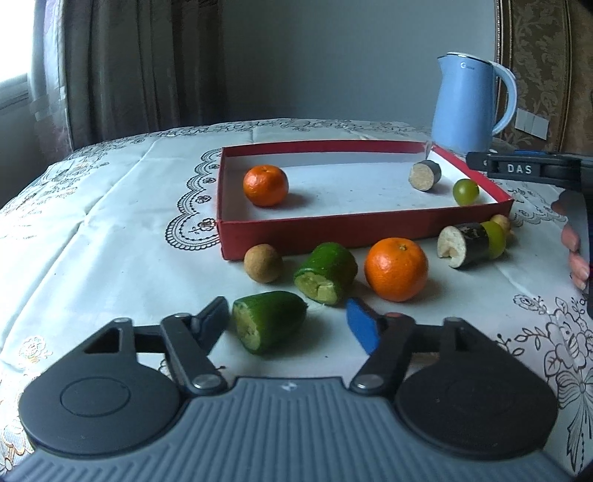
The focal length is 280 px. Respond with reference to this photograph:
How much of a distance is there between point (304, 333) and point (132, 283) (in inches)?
5.14

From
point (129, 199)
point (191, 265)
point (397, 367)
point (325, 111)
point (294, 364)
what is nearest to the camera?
point (397, 367)

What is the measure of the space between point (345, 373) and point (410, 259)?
80mm

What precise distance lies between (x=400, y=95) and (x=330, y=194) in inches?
41.96

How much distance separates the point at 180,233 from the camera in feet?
0.774

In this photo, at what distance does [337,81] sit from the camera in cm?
109.6

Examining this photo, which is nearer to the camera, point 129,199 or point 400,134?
point 129,199

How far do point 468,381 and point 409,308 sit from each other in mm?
120

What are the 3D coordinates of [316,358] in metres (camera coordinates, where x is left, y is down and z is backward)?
(-0.014, 0.064, -0.136)

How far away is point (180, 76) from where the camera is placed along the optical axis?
985 millimetres

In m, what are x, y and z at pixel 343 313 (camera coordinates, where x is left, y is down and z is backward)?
(-0.033, 0.048, -0.164)

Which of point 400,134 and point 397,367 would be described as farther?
point 400,134

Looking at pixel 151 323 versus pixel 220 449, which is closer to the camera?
pixel 220 449

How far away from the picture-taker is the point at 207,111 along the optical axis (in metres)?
1.188

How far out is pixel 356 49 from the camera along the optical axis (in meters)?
0.994

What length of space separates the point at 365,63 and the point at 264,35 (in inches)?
18.85

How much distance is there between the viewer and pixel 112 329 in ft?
0.272

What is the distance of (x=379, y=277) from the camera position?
0.164 m

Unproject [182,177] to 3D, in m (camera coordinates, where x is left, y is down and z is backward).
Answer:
(0.142, -0.079, -0.344)

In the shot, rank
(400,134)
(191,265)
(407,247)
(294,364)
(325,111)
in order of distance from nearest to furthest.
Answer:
(294,364) → (407,247) → (191,265) → (400,134) → (325,111)

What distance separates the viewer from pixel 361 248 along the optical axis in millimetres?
219

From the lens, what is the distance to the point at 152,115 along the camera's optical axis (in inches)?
32.01

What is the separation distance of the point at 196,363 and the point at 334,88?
128.6 centimetres
